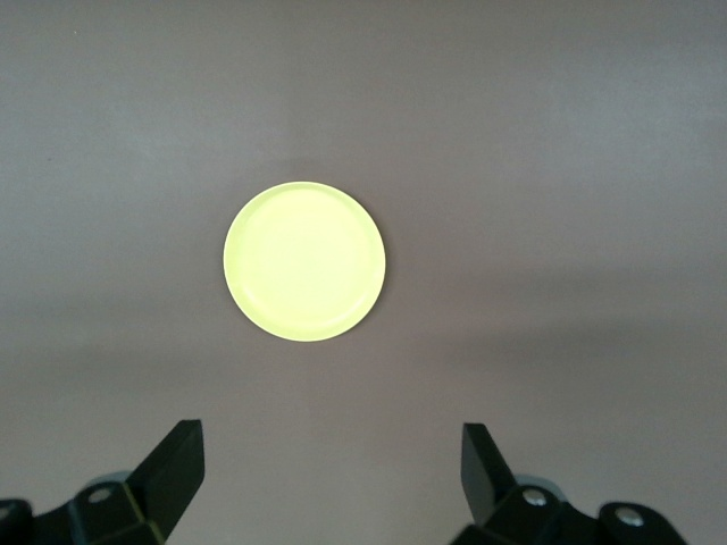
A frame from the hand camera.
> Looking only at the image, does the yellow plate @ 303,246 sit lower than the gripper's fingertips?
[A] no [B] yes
A
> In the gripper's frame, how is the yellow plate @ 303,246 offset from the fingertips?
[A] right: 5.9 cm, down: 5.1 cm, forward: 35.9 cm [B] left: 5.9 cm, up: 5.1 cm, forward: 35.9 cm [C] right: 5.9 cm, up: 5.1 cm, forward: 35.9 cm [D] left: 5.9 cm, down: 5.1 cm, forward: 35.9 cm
B
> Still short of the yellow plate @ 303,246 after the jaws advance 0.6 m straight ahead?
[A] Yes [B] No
B
